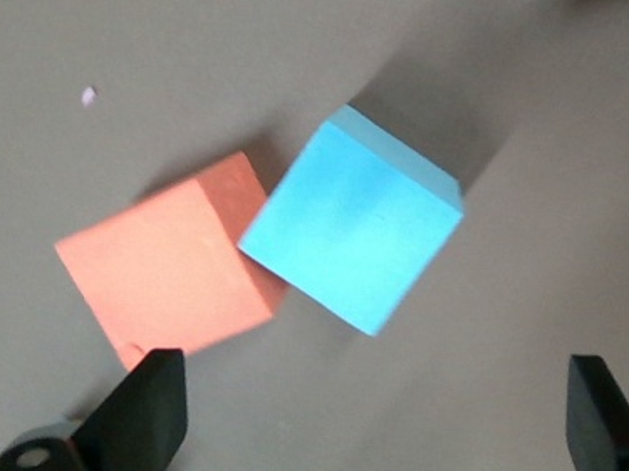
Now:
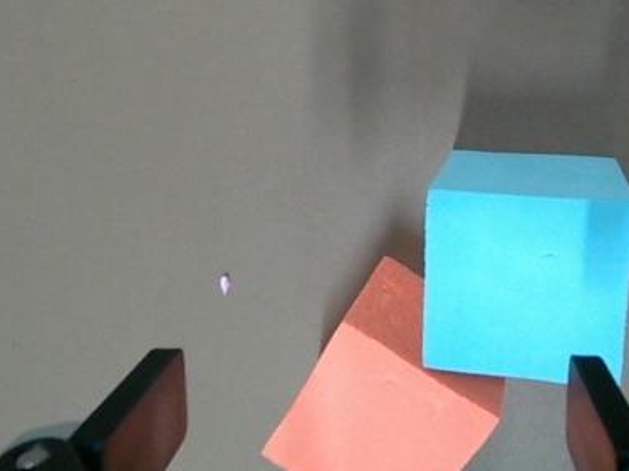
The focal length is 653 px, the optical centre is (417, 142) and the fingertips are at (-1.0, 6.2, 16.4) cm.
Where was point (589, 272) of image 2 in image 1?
[401, 243]
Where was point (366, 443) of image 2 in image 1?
[152, 281]
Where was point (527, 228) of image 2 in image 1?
[376, 189]
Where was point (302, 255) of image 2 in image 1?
[174, 111]
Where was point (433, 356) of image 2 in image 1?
[251, 243]
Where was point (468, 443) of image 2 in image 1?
[233, 322]
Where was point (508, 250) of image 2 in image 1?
[354, 196]
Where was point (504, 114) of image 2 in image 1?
[399, 101]
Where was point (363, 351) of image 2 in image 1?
[197, 210]
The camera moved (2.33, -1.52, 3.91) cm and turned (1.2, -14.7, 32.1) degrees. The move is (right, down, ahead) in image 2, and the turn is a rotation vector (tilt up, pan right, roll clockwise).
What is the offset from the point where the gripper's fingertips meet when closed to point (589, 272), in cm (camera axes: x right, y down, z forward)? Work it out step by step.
Same point in image 1: (401, 243)
Lens distortion: small
With the camera's turn undone = (401, 243) rotated by (-1.2, 14.7, -32.1) degrees = (626, 206)
Parallax in y = 206 − 272 = -66 px
Pixels from centre = 206 − 142 = 64 px
Depth = (focal length × move down − pixels from centre × move ahead) ÷ parallax = (653 × (-1.52) − 64 × 3.91) ÷ (-66) = (-992.56 − 250.24) ÷ (-66) = -1242.8 ÷ (-66) = 18.8 cm
Right of the camera = (x − centre x) × depth ÷ focal length = (589 − 417) × 18.8 ÷ 653 = 5.0 cm
Down from the camera = (y − centre y) × depth ÷ focal length = (272 − 142) × 18.8 ÷ 653 = 3.7 cm
Offset = (right, down, depth) − fingertips = (5.0, 3.7, 18.8) − (-1.0, 6.2, 16.4) = (6.0, -2.5, 2.4) cm
Between the fingers? no
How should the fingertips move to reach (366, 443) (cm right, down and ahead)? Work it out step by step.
Same point in image 1: (152, 281)
Lens distortion: small
With the camera's turn undone = (152, 281) rotated by (-1.2, 14.7, -32.1) degrees = (434, 358)
Parallax in y = 358 − 443 = -85 px
Pixels from centre = 358 − 142 = 216 px
Depth = (focal length × move down − pixels from centre × move ahead) ÷ parallax = (653 × (-1.52) − 216 × 3.91) ÷ (-85) = (-992.56 − 844.56) ÷ (-85) = -1837.12 ÷ (-85) = 21.6 cm
Right of the camera = (x − centre x) × depth ÷ focal length = (366 − 417) × 21.6 ÷ 653 = -1.7 cm
Down from the camera = (y − centre y) × depth ÷ focal length = (443 − 142) × 21.6 ÷ 653 = 10.0 cm
Offset = (right, down, depth) − fingertips = (-1.7, 10.0, 21.6) − (-1.0, 6.2, 16.4) = (-0.7, 3.8, 5.2) cm
Between the fingers? no
